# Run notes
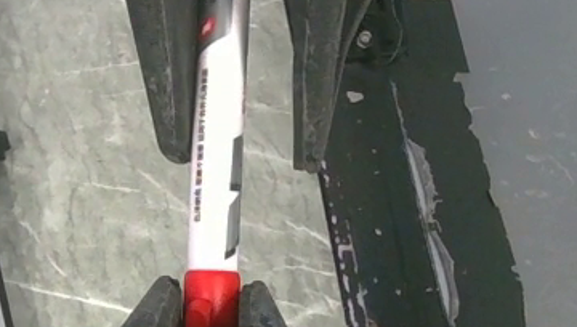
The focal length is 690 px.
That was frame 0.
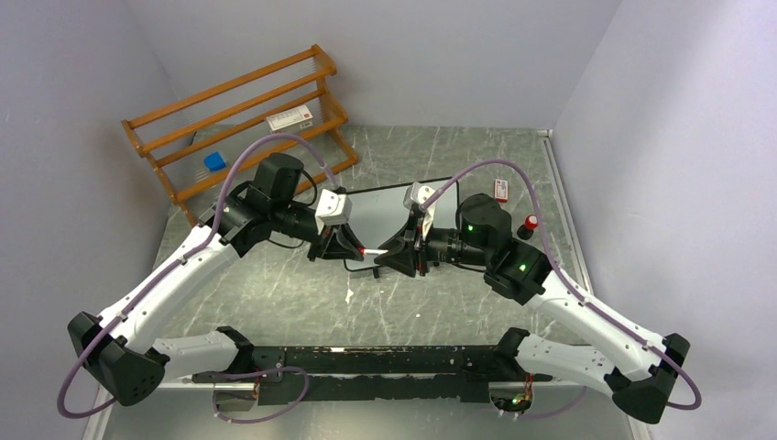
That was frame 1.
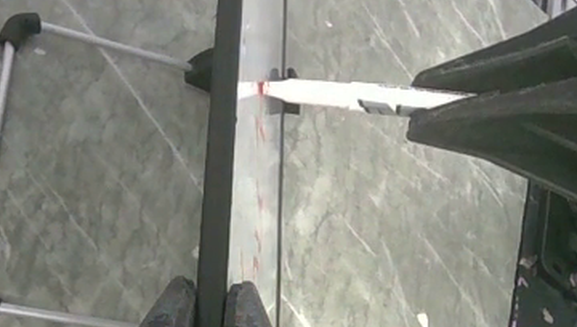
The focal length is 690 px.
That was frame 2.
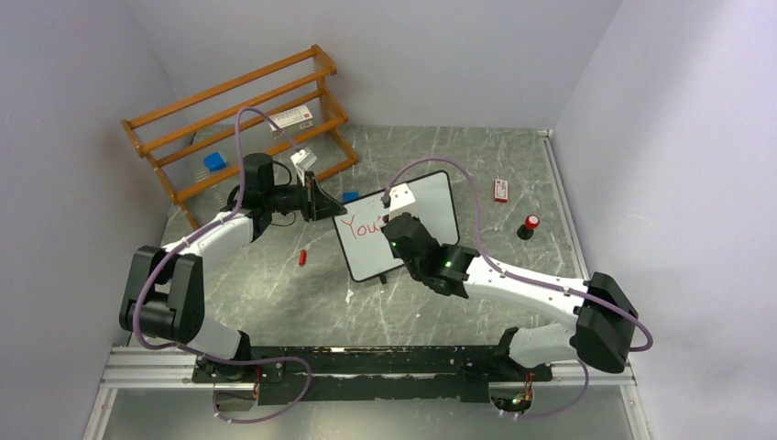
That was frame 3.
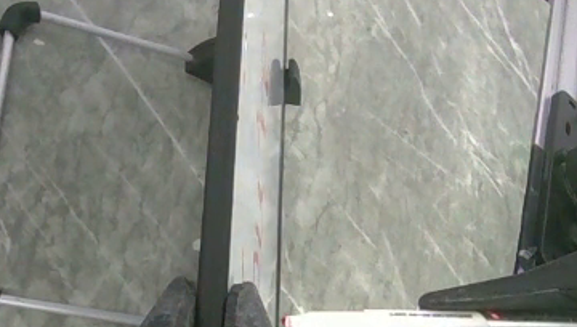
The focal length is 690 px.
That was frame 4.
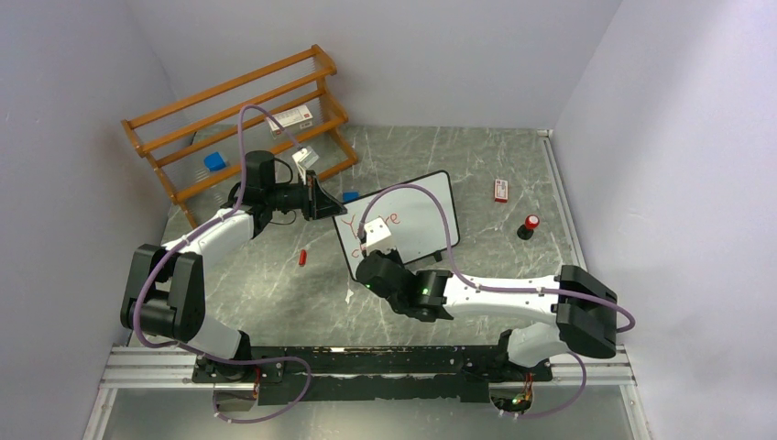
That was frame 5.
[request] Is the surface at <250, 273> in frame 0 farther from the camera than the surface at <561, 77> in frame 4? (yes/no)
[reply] no
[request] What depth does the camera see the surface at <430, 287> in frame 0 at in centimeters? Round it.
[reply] 44 centimeters
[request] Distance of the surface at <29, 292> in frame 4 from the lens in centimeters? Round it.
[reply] 29 centimeters
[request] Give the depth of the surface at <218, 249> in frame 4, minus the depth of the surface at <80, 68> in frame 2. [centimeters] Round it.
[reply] -23 centimeters
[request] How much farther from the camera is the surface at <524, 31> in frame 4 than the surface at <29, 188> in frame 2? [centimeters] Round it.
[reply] 36 centimeters
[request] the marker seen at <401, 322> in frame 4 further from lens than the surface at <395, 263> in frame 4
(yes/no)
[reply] no
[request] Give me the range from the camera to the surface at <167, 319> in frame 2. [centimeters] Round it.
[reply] 11 centimeters
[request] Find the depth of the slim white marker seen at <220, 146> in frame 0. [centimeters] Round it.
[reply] 13 centimeters
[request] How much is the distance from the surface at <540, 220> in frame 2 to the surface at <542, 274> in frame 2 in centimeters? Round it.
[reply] 5 centimeters
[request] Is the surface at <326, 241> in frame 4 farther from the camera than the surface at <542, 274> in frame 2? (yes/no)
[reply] no
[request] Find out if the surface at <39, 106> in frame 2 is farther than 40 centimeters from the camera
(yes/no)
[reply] no
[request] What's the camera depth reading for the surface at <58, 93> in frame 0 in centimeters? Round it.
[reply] 47 centimeters
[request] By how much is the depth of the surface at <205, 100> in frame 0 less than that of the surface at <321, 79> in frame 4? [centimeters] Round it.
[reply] 33 centimeters
